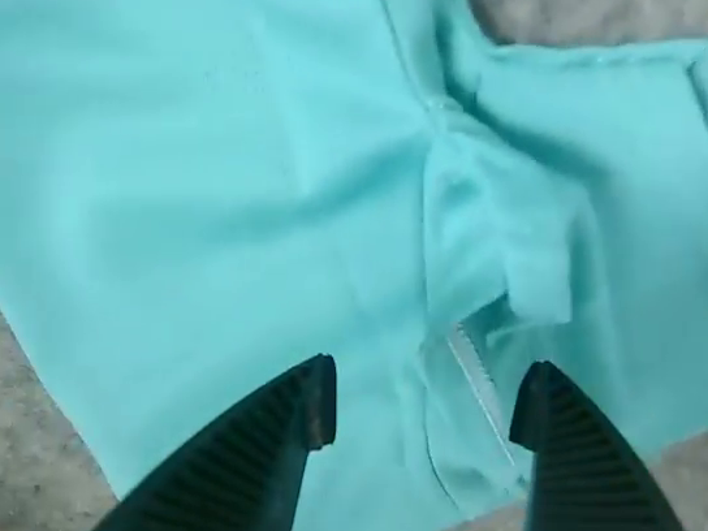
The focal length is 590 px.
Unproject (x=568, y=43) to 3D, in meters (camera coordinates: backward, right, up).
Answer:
(-0.139, 0.050, 0.052)

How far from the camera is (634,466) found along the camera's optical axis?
0.306 feet

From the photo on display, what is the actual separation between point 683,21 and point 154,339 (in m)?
0.17

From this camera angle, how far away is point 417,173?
6.22 inches

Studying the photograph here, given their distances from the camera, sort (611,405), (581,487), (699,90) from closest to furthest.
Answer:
(581,487) → (699,90) → (611,405)

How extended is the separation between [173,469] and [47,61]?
0.12 m

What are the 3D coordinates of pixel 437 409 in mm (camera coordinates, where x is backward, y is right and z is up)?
(-189, 27, -46)

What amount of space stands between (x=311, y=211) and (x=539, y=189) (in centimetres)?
6.1

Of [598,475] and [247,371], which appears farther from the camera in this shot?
[247,371]

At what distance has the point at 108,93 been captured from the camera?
158mm

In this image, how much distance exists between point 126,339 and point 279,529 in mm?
113

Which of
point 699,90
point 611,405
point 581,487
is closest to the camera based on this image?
point 581,487

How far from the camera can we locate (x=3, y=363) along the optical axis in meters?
0.20

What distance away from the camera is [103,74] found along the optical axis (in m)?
0.16

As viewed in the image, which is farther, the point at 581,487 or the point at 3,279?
the point at 3,279

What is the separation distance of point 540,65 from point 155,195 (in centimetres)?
10.8

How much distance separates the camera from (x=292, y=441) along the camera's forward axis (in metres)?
0.11

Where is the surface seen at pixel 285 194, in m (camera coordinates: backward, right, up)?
(-0.164, -0.019, 0.020)

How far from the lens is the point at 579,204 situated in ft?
0.51

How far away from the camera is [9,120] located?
0.16 m

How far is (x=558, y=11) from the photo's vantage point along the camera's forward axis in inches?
5.33

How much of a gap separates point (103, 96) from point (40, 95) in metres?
0.02

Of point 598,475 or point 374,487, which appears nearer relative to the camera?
point 598,475
